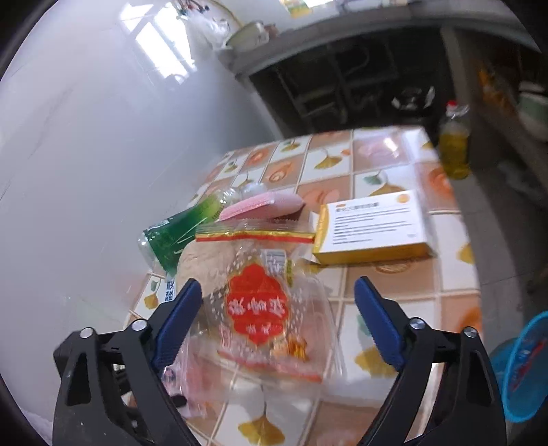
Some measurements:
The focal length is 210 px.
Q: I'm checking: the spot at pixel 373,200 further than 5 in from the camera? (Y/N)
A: Y
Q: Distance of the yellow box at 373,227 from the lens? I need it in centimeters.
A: Depth: 19.1 cm.
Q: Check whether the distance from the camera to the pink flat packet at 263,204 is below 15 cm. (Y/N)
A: N
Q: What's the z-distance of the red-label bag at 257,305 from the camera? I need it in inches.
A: Roughly 7.1 in from the viewpoint.
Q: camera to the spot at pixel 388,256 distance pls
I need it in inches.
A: 7.1 in.
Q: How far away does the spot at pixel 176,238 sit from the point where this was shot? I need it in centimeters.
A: The camera is 27.0 cm from the spot at pixel 176,238.
